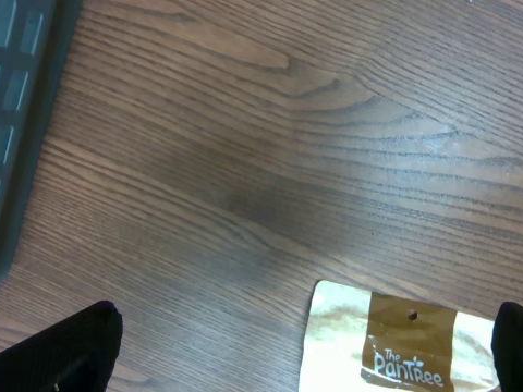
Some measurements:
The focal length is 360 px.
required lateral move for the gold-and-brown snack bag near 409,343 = right
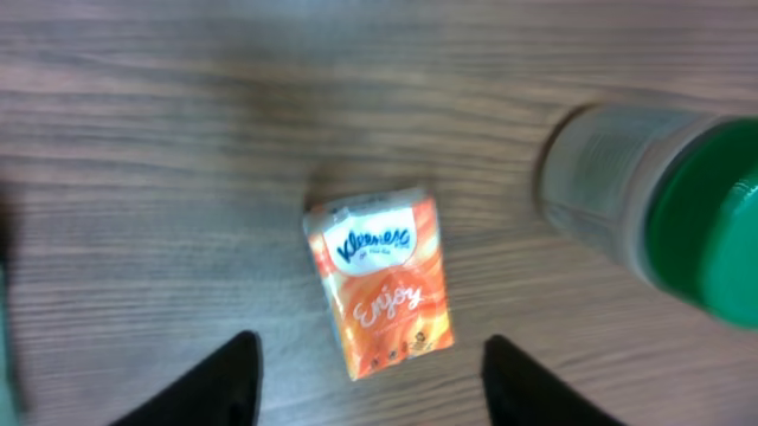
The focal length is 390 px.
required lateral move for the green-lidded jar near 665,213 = right
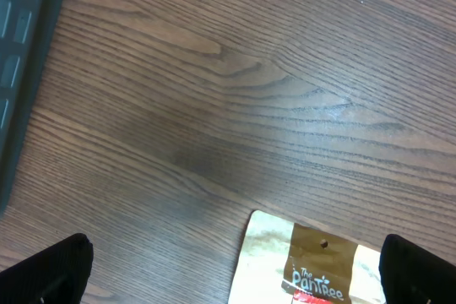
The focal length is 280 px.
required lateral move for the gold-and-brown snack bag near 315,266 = right
